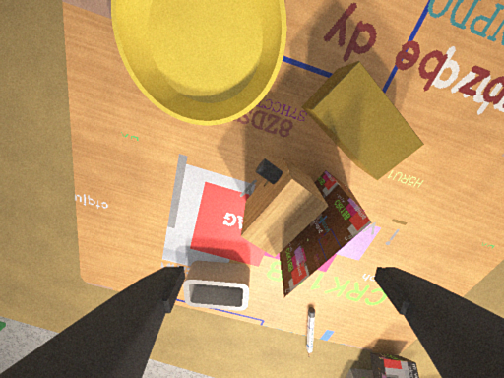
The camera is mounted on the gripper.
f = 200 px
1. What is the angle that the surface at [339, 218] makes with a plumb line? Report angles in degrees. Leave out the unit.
0
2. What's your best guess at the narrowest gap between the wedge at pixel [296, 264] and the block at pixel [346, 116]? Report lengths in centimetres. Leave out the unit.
2.0
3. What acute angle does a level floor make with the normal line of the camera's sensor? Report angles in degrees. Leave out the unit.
66
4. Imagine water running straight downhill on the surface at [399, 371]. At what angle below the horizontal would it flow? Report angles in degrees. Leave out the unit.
51
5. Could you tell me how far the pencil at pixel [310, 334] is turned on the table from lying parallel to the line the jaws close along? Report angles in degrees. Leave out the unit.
86
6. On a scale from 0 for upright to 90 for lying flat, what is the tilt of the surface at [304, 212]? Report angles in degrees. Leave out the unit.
90
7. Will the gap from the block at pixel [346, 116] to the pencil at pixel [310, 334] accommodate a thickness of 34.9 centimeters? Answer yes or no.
No
